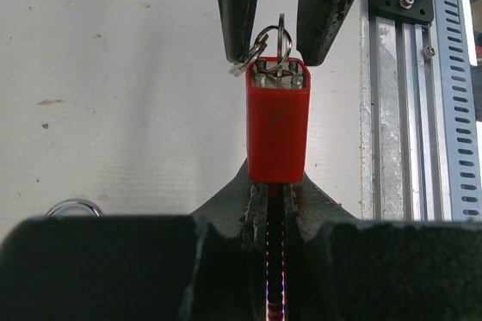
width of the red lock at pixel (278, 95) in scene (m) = 0.017
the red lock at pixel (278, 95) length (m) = 0.033
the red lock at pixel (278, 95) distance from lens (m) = 0.090
